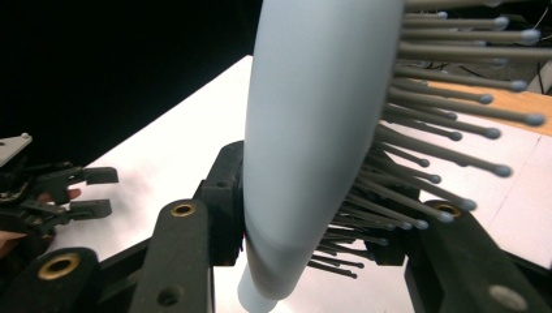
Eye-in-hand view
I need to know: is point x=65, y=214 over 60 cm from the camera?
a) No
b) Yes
a) No

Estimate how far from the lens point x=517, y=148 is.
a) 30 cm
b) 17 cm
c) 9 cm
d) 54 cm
a) 30 cm

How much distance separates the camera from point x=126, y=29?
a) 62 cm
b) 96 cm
b) 96 cm

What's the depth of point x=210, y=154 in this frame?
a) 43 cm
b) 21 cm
a) 43 cm

